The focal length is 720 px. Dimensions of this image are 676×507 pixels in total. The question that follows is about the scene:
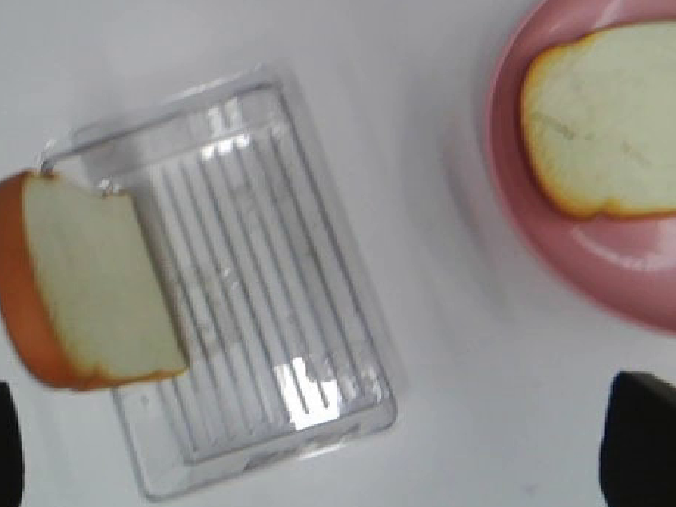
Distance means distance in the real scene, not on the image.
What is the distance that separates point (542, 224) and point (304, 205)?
129 millimetres

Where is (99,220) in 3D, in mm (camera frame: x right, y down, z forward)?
(-118, -16, 354)

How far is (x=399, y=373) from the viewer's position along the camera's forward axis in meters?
0.399

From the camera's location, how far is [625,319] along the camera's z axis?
371mm

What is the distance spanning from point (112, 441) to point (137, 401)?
0.085 feet

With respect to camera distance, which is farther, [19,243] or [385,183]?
[385,183]

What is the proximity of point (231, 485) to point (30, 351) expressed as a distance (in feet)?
0.535

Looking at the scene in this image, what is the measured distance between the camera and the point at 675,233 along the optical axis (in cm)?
39.1

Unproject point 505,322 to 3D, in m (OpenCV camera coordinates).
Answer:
(0.090, 0.037, 0.398)

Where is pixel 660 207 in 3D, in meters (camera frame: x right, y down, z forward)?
(0.162, -0.023, 0.373)

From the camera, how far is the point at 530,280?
1.308 feet

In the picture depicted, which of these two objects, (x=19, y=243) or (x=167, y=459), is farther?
(x=167, y=459)

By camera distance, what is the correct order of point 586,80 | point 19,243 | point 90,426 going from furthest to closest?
point 90,426 > point 586,80 > point 19,243

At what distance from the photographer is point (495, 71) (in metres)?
0.379

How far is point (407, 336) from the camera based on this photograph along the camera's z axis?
401mm

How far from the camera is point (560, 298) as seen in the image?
0.397 meters

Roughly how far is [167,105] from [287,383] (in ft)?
0.574

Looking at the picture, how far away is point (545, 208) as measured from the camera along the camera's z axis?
15.25 inches

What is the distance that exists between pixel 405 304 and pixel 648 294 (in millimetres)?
125

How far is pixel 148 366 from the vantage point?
0.349 meters

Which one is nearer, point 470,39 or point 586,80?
point 586,80

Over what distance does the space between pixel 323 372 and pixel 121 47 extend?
0.223 m

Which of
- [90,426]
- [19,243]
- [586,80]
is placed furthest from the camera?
[90,426]
